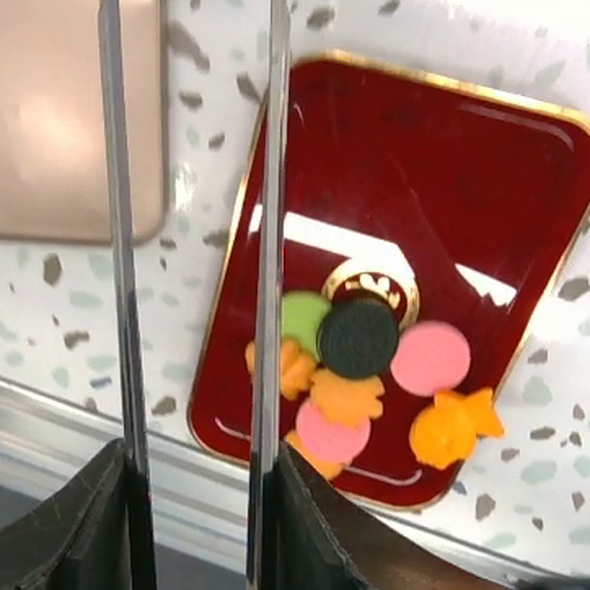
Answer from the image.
Quick one: lateral offset from the jaws to the green cookie at pixel (305,308)?
5.6cm right
Robot, how far forward along the approach axis is the green cookie at pixel (305,308) from your fingertips?
Approx. 18.4cm
Distance from the jaw tips to the black cookie at pixel (361,328) along the approach axis?
Approx. 16.7cm
Exercise: find the lateral displacement from the fingertips to the glossy red tray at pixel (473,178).
13.6cm right
if the hand moves 50cm straight ahead, does it still fall short of the glossy red tray
Yes or no?
No
Is the black cookie at pixel (361,328) sitting left or right of the fingertips?
Right
